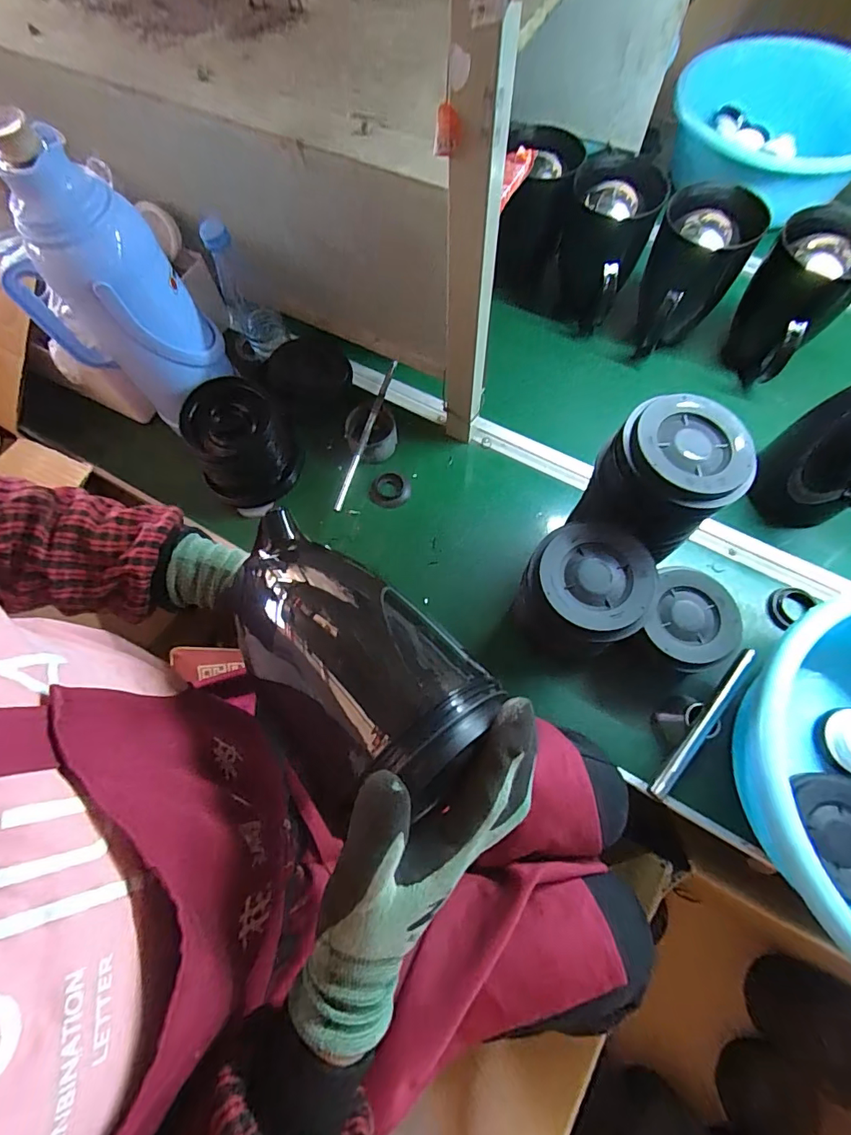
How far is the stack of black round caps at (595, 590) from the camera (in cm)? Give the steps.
Edges: (518, 591), (656, 590)
Physical span: about 15.6 cm
Apparent span = sqrt((656 - 518)^2 + (591 - 590)^2) = 138 px
Focal length: about 470 px
Distance = focal length * physical span / apparent span = 470 * 15.6 / 138 = 53.1 cm
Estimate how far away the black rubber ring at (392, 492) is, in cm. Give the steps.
Edges: (369, 490), (411, 490)
Physical span: about 6.2 cm
Apparent span = 411 - 369 = 42 px
Distance = focal length * physical span / apparent span = 470 * 6.2 / 42 = 69.4 cm
